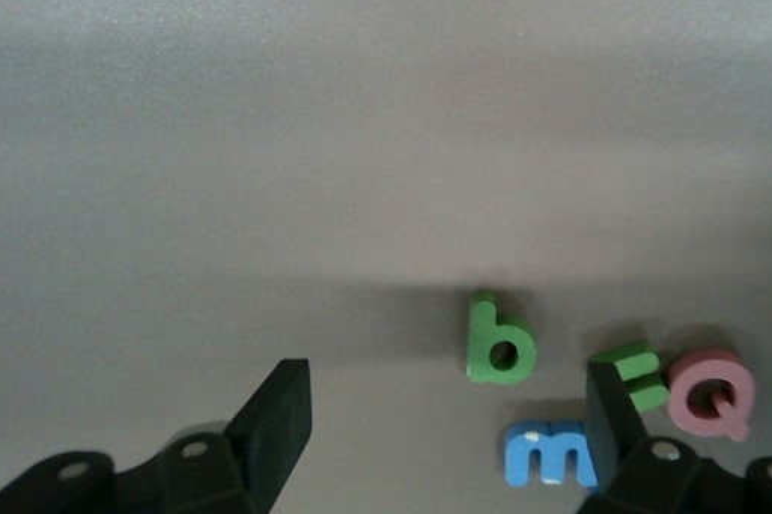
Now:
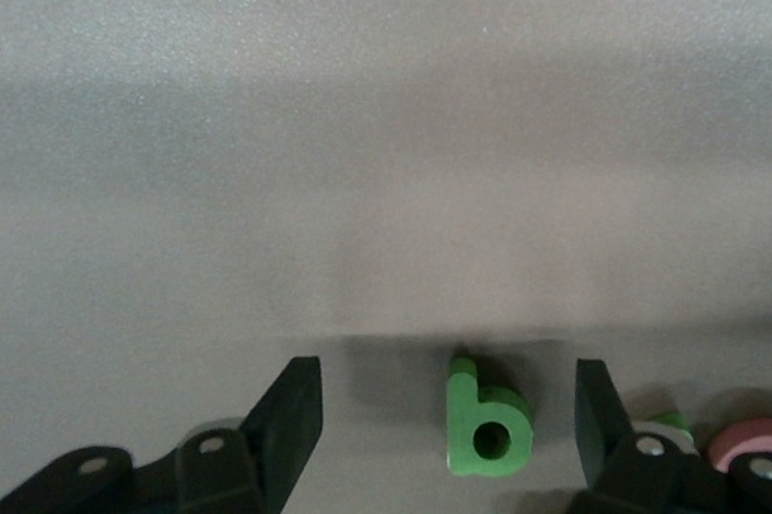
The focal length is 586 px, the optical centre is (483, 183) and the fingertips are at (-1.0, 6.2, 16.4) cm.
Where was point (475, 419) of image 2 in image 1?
[492, 338]
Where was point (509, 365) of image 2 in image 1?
[519, 299]
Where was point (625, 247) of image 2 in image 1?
[616, 210]
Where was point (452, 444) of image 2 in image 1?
[472, 357]
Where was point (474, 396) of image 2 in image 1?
[493, 319]
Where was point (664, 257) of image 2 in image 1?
[645, 219]
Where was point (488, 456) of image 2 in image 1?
[500, 367]
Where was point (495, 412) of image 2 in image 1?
[508, 333]
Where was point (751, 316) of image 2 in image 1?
[709, 268]
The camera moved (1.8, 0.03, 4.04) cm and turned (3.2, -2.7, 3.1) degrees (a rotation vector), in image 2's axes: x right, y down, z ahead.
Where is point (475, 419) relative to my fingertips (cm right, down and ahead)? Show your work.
Same point in image 1: (492, 338)
Lens distortion: small
Without the rotation = (492, 338) rotated by (-3.2, 2.7, -3.1) degrees = (529, 372)
Shift in x = 529 - 475 = 54 px
Pixels from centre = 529 - 483 = 46 px
Depth = (focal length · move right - pixels from centre · move ahead) / shift = (586 · 1.8 - 46 · 4.04) / 54 = (1054.8 - 185.84) / 54 = 868.96 / 54 = 16.1 cm
Right of the camera = (x - centre x) · depth / focal length = (475 - 483) · 16.1 / 586 = -0.2 cm
Down from the camera = (y - centre y) · depth / focal length = (419 - 183) · 16.1 / 586 = 6.5 cm
Offset = (right, down, depth) - fingertips = (-0.2, 6.5, 16.1) - (-1.0, 6.2, 16.4) = (0.8, 0.3, -0.3) cm
Is that point where the fingertips would close? yes
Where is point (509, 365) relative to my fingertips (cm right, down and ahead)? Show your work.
Same point in image 1: (519, 299)
Lens distortion: small
Without the rotation = (519, 299) rotated by (-3.2, 2.7, -3.1) degrees = (555, 331)
Shift in x = 555 - 509 = 46 px
Pixels from centre = 555 - 483 = 72 px
Depth = (focal length · move right - pixels from centre · move ahead) / shift = (586 · 1.8 - 72 · 4.04) / 46 = (1054.8 - 290.88) / 46 = 763.92 / 46 = 16.6 cm
Right of the camera = (x - centre x) · depth / focal length = (509 - 483) · 16.6 / 586 = 0.7 cm
Down from the camera = (y - centre y) · depth / focal length = (365 - 183) · 16.6 / 586 = 5.2 cm
Offset = (right, down, depth) - fingertips = (0.7, 5.2, 16.6) - (-1.0, 6.2, 16.4) = (1.7, -1.0, 0.2) cm
Is that point where the fingertips would close? maybe
